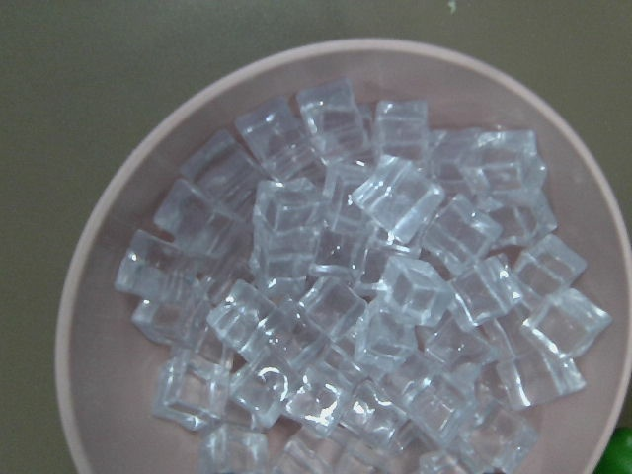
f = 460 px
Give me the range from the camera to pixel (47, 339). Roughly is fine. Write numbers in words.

Twenty-two centimetres

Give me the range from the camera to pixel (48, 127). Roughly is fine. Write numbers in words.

Twenty-one centimetres

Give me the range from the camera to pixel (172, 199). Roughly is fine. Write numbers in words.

Seventeen centimetres

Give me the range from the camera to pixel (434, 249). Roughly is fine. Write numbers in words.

Nineteen centimetres

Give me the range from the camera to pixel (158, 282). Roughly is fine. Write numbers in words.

Seventeen centimetres

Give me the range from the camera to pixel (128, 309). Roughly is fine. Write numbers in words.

Seventeen centimetres

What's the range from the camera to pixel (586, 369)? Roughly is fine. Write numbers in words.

Nineteen centimetres

